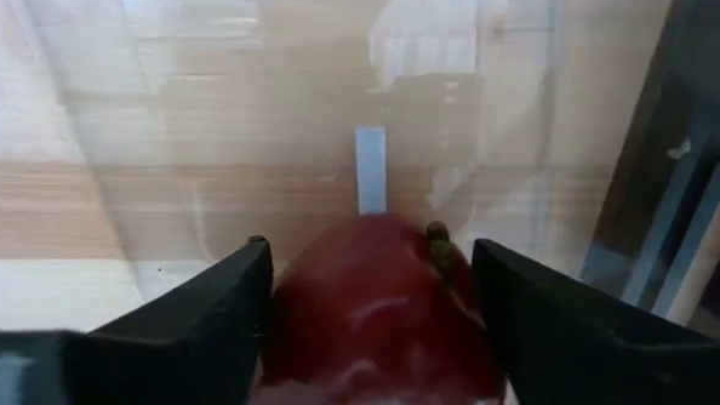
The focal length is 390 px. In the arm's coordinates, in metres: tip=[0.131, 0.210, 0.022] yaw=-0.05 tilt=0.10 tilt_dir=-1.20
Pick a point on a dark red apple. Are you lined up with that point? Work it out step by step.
Dark red apple: at (376, 338)
Going straight down, the gripper lands at: (373, 256)
Error right in the image ~ -0.004 m
Error up in the image ~ 0.000 m
Image right, in the arm's axes = (cos(yaw), sin(yaw)) = (cos(-0.05), sin(-0.05)) = (0.999, -0.050)
Image up, in the arm's axes = (-sin(yaw), cos(yaw)) = (0.050, 0.999)
Move = error right * image right + error up * image up = -0.004 * (0.999, -0.050) + 0.000 * (0.050, 0.999) = (-0.004, 0.000) m
Target = tip + move = (0.131, 0.210) + (-0.004, 0.000) = (0.127, 0.210) m
Length of the move = sqrt((-0.004)**2 + 0.000**2) = 0.004 m
Lined up (within 0.02 m)? 0.004 < 0.02, so yes
